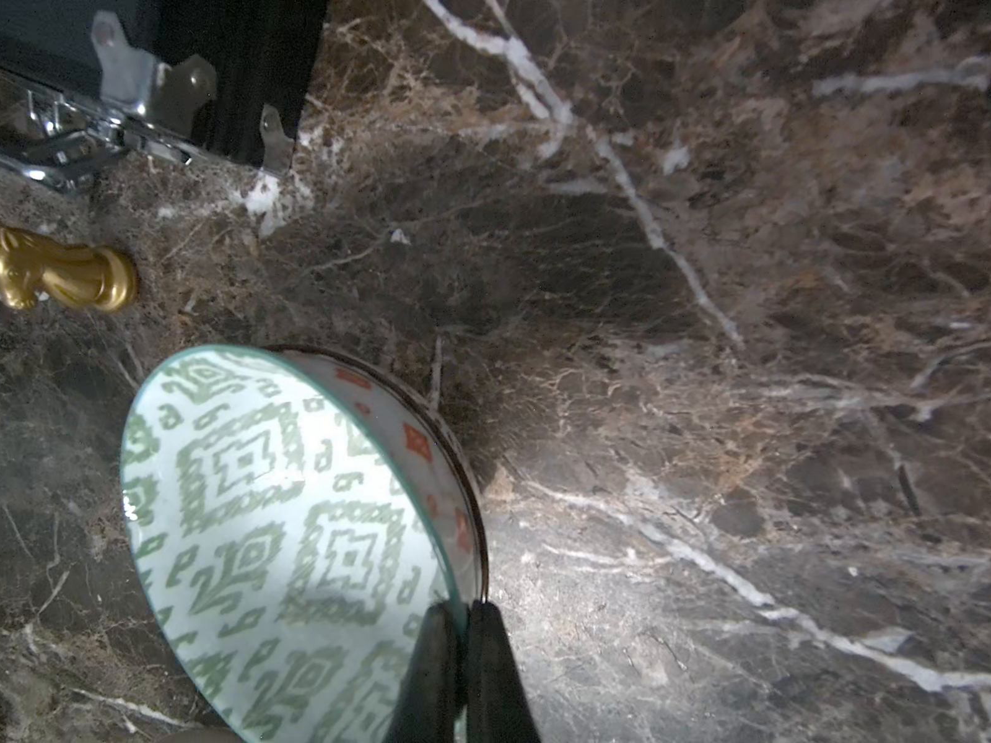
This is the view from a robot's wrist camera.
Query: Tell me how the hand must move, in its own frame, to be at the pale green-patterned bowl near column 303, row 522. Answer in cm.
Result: 5.8 centimetres left / 2.6 centimetres down / 5.4 centimetres forward.
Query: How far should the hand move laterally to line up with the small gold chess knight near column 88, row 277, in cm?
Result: 16.5 centimetres left.
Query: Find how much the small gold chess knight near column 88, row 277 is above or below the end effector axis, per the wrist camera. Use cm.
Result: 4.4 centimetres up.
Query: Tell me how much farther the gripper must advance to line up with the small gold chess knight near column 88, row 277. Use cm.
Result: 12.1 centimetres.
